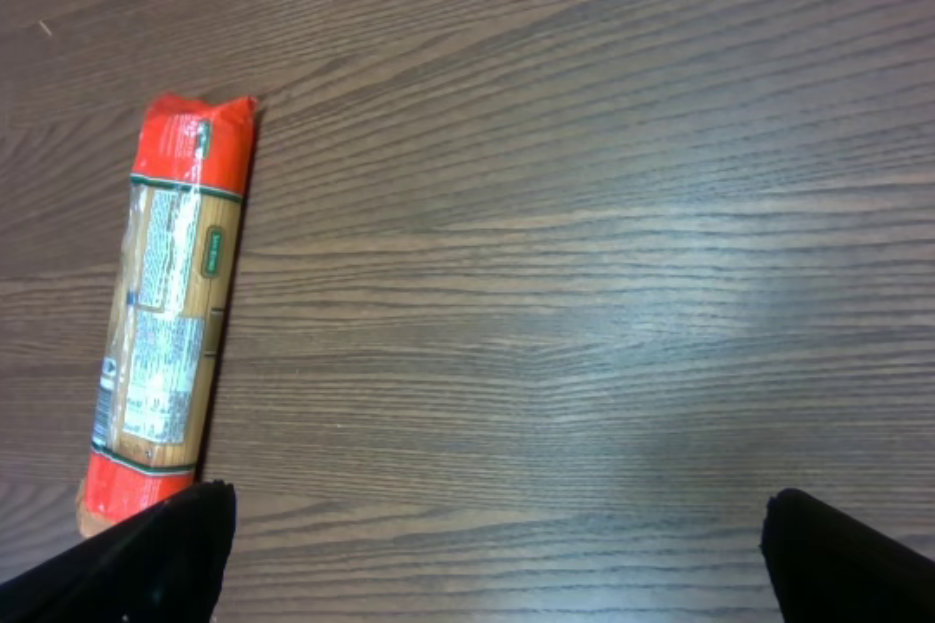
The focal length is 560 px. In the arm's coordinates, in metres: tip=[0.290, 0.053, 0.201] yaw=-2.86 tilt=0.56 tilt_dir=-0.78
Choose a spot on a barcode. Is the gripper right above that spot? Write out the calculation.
Barcode: at (101, 426)
Where the gripper would land: (617, 396)
Gap right in the picture ≈ -0.335 m
Gap up in the picture ≈ -0.032 m
Picture right, in the arm's axes = (cos(yaw), sin(yaw)) = (cos(-2.86), sin(-2.86)) = (-0.961, -0.278)
Picture up, in the arm's axes = (-sin(yaw), cos(yaw)) = (0.278, -0.961)
Move = gap right * picture right + gap up * picture up = -0.335 * (-0.961, -0.278) + (-0.032) * (0.278, -0.961) = (0.313, 0.124) m
Target = tip + move = (0.290, 0.053) + (0.313, 0.124) = (0.603, 0.177) m
Length of the move = sqrt(0.313^2 + 0.124^2) = 0.337 m
Lined up (within 0.02 m)? 0.337 >= 0.02, so no
